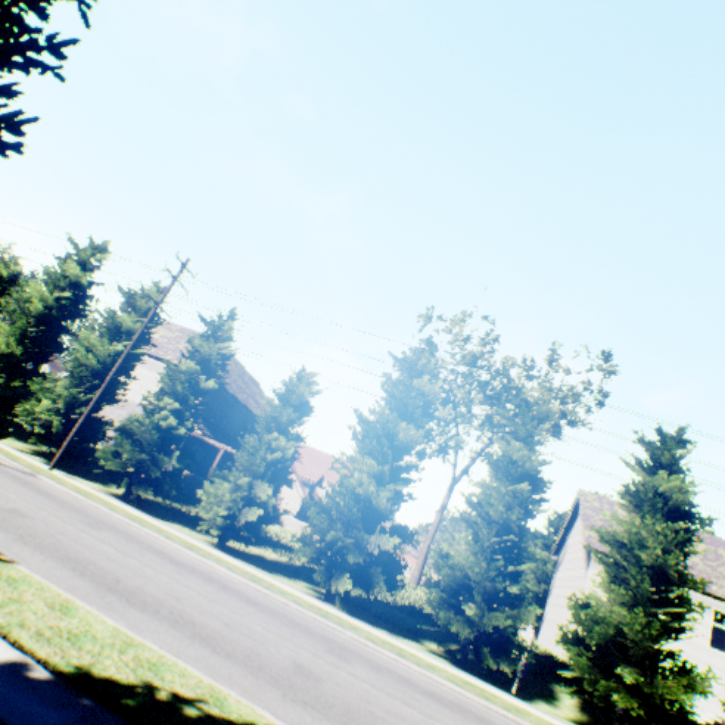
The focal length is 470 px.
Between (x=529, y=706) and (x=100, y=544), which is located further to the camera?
(x=529, y=706)

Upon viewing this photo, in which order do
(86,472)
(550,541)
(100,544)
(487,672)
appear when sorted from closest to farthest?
(100,544) < (487,672) < (86,472) < (550,541)

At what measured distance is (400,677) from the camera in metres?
12.1

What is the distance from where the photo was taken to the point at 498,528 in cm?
1875

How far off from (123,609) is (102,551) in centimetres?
383

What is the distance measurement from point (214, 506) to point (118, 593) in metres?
12.6

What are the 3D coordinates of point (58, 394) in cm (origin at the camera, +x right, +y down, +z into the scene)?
(-1548, 163, 2435)

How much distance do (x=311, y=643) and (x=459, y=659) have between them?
9006mm

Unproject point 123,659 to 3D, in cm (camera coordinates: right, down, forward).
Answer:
(-303, 377, 607)

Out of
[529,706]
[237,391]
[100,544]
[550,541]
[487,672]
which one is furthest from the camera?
[550,541]

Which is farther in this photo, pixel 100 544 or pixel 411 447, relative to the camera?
pixel 411 447

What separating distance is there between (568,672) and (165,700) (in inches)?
658

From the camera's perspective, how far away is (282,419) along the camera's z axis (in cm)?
2234

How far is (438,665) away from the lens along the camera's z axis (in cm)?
1541

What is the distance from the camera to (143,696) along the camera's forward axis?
539 centimetres

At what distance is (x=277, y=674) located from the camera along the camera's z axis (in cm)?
836

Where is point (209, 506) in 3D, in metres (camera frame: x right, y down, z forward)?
(-6.78, 6.42, 21.21)

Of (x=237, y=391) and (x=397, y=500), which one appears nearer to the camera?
(x=397, y=500)

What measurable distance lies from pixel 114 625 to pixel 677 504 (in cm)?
1938

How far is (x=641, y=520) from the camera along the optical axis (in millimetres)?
18090

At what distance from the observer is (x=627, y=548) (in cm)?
1792

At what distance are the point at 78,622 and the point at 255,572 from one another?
40.0 ft

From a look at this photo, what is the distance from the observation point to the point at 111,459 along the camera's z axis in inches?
880
